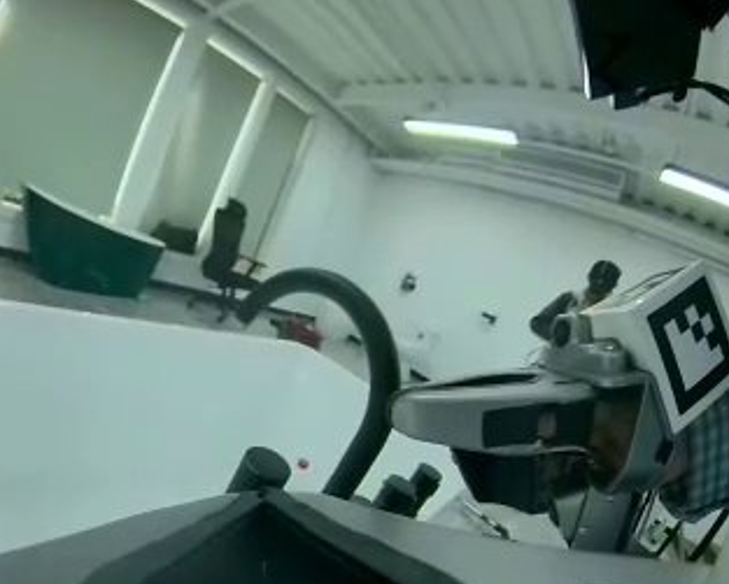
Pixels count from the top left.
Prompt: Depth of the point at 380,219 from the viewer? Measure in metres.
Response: 5.14 m

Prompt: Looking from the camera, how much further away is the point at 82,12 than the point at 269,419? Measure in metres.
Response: 0.68 m

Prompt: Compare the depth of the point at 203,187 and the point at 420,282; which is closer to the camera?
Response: The point at 203,187

